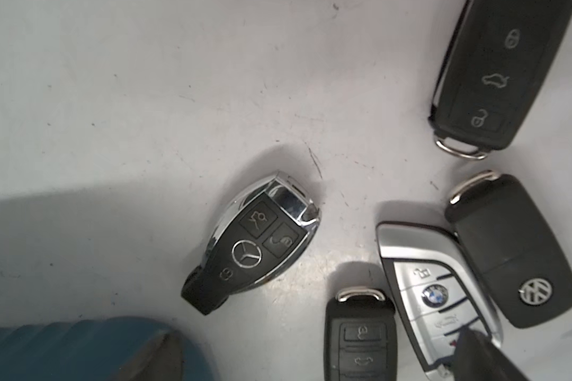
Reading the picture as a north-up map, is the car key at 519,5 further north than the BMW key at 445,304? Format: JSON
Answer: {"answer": "yes"}
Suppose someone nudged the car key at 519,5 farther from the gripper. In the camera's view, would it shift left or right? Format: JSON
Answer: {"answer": "right"}
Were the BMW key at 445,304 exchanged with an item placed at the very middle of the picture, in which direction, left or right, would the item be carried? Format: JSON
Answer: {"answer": "right"}
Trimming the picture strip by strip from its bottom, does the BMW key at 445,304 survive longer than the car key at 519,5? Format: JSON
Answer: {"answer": "no"}
